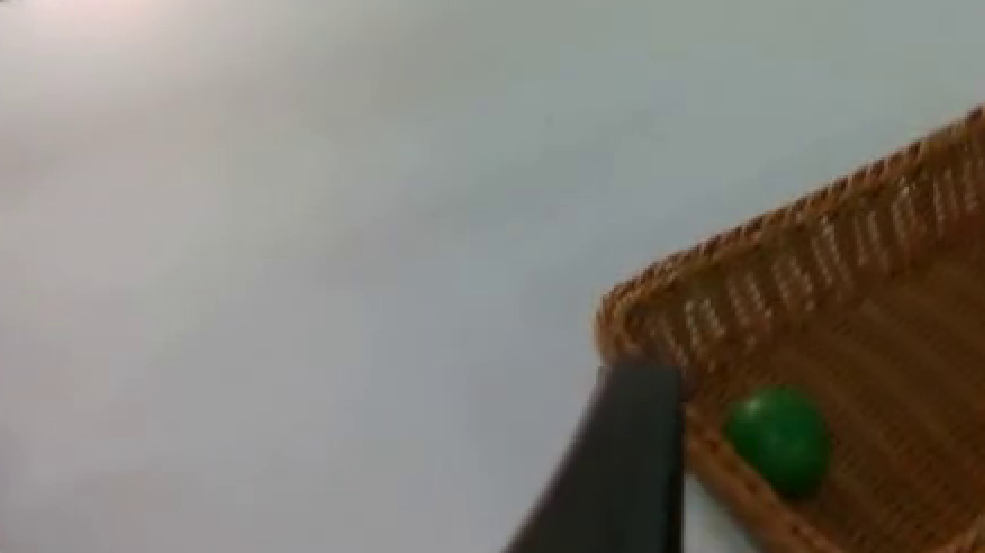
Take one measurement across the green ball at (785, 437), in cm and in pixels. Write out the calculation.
True size ~ 4.2 cm
Opposite edges: (746, 398), (822, 475)
Size in pixels = sqrt((822 - 746)**2 + (475 - 398)**2) = 108 px
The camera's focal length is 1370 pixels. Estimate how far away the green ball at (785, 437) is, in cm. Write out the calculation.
Depth = focal length * true size / size in pixels = 1370 * 4.2 / 108 = 53.3 cm
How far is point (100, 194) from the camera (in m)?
0.73
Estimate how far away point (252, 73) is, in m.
0.82
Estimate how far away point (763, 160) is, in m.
0.76
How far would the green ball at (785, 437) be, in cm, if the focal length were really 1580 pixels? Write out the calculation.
Depth = focal length * true size / size in pixels = 1580 * 4.2 / 108 = 61.4 cm
